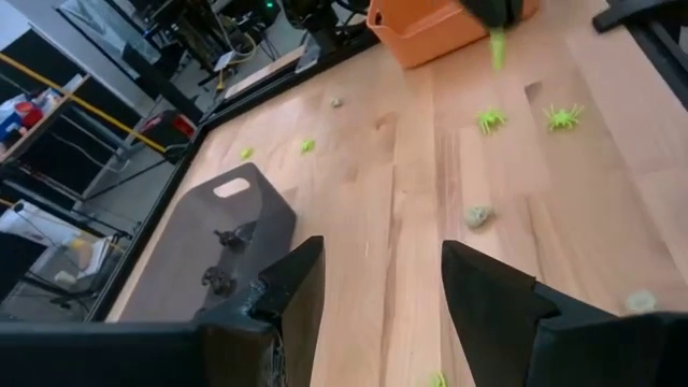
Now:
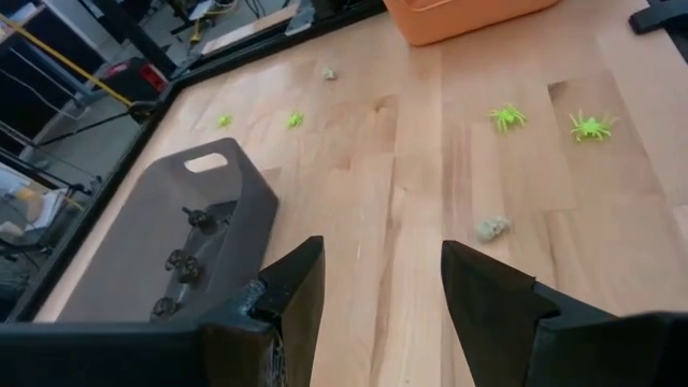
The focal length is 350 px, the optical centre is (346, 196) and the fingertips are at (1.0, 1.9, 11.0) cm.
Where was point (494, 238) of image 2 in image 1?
[482, 224]
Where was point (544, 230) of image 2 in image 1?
[525, 213]
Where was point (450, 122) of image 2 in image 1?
[441, 129]
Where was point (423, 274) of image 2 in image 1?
[423, 262]
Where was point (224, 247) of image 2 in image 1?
[249, 260]
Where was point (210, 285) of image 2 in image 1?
[235, 293]
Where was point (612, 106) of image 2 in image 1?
[581, 98]
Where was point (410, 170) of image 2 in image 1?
[408, 175]
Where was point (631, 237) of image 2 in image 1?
[601, 209]
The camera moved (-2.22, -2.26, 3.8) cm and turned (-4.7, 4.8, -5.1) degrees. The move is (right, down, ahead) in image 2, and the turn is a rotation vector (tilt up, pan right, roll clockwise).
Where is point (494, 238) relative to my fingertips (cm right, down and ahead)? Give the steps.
Same point in image 1: (482, 224)
Lens distortion: small
Without the rotation = (482, 224) rotated by (4.7, -4.8, 5.1) degrees = (447, 205)
Parallax in x = 447 − 494 = -47 px
Pixels from centre = 447 − 346 = 101 px
Depth = (focal length × move right − pixels from centre × move ahead) / parallax = (350 × (-2.22) − 101 × 3.8) / (-47) = (-777 − 383.8) / (-47) = -1160.8 / (-47) = 24.7 cm
Right of the camera = (x − centre x) × depth / focal length = (494 − 346) × 24.7 / 350 = 10.4 cm
Down from the camera = (y − centre y) × depth / focal length = (238 − 196) × 24.7 / 350 = 3.0 cm
Offset = (right, down, depth) − fingertips = (10.4, 3.0, 24.7) − (1.0, 1.9, 11.0) = (9.4, 1.1, 13.7) cm
Between the fingers? no
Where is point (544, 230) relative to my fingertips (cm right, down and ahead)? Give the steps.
Same point in image 1: (525, 213)
Lens distortion: small
Without the rotation = (525, 213) rotated by (4.7, -4.8, 5.1) degrees = (488, 198)
Parallax in x = 488 − 544 = -56 px
Pixels from centre = 488 − 346 = 142 px
Depth = (focal length × move right − pixels from centre × move ahead) / parallax = (350 × (-2.22) − 142 × 3.8) / (-56) = (-777 − 539.6) / (-56) = -1316.6 / (-56) = 23.5 cm
Right of the camera = (x − centre x) × depth / focal length = (544 − 346) × 23.5 / 350 = 13.3 cm
Down from the camera = (y − centre y) × depth / focal length = (230 − 196) × 23.5 / 350 = 2.3 cm
Offset = (right, down, depth) − fingertips = (13.3, 2.3, 23.5) − (1.0, 1.9, 11.0) = (12.3, 0.4, 12.5) cm
Between the fingers? no
